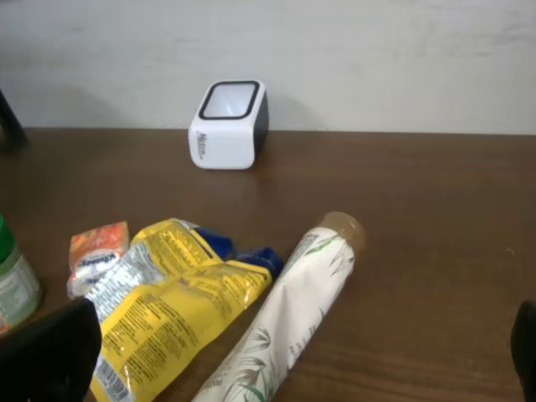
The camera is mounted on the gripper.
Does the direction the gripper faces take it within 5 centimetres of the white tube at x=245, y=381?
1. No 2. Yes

1. No

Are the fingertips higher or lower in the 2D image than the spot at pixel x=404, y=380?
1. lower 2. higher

2. higher

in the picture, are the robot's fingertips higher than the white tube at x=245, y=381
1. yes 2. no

1. yes

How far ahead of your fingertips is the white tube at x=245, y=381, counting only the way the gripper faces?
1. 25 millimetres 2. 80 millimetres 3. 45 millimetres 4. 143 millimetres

2. 80 millimetres

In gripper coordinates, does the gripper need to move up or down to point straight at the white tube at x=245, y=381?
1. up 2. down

2. down

